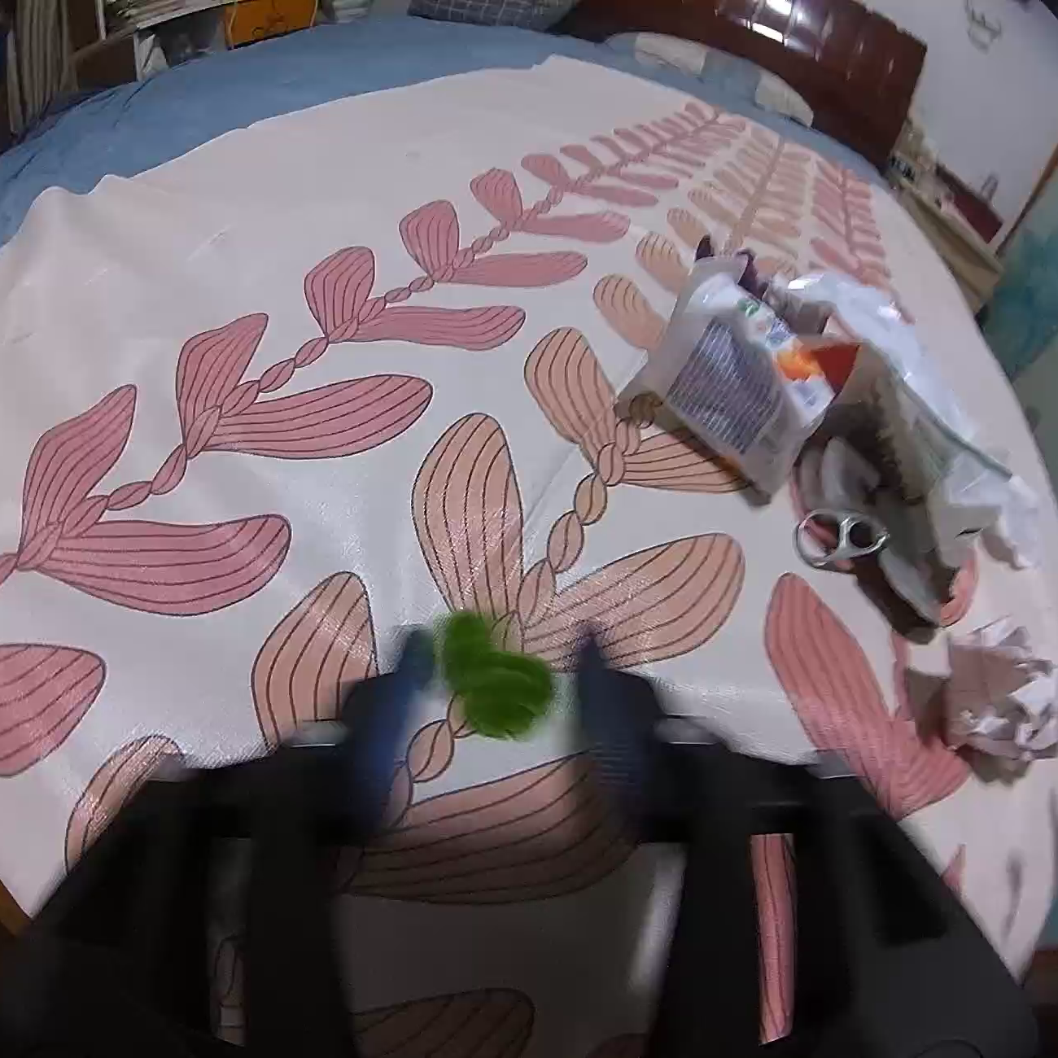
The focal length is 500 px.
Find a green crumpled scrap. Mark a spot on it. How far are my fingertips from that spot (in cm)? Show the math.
Where the fingertips would meet: pixel (495, 656), depth ~ 13.1 cm
Green crumpled scrap: pixel (494, 680), depth ~ 11.0 cm
Ahead = object depth - fingertip depth = 11.0 - 13.1 = -2.1 cm
Right of the fingertips ~ 0.0 cm
Down from the fingertips ~ 0.0 cm
Straight-line distance = sqrt(ahead**2 + right**2 + down**2) = sqrt((-2.1)**2 + 0.0**2 + 0.0**2) = 2.1 cm
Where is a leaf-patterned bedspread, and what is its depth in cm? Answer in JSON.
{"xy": [172, 269], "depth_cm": 18.9}
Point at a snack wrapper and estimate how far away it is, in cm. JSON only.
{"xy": [730, 379], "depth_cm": 14.5}
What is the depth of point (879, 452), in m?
0.143
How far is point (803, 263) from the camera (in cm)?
29.3
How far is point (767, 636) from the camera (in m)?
0.122
